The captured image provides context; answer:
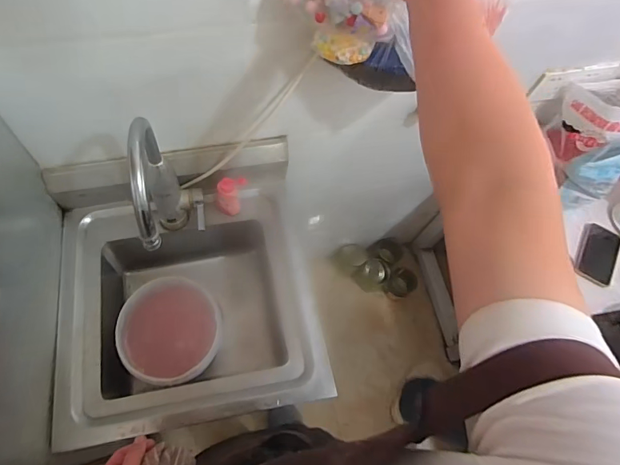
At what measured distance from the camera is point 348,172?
162.1 cm

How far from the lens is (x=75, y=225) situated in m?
0.861

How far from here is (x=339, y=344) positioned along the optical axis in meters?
1.707

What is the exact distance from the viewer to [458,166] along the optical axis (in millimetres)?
374

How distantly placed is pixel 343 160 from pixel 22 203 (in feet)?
3.820

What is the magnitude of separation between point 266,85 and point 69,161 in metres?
0.420

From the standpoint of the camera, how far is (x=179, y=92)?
684 mm

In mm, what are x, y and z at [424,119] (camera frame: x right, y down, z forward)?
(111, -114, 411)

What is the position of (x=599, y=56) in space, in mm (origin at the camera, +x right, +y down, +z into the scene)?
(647, -404, 971)

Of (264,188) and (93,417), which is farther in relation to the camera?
(264,188)

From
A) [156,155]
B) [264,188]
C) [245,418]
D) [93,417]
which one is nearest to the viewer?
[156,155]

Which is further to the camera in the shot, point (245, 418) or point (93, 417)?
point (245, 418)

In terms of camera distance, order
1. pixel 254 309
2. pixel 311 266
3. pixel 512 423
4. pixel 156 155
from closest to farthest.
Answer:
pixel 512 423, pixel 156 155, pixel 254 309, pixel 311 266

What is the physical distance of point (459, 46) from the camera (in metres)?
0.372

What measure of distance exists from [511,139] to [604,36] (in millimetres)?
901

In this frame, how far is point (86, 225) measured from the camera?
2.774 ft

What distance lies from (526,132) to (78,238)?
83.8 cm

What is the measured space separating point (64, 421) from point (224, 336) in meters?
0.371

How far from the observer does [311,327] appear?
82.5 centimetres

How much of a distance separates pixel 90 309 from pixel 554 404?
79.8 centimetres

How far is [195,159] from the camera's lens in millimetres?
810

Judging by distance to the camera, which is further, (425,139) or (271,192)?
(271,192)

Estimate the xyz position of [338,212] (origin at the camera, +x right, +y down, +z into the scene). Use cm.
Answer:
(10.4, -8.6, 167.3)
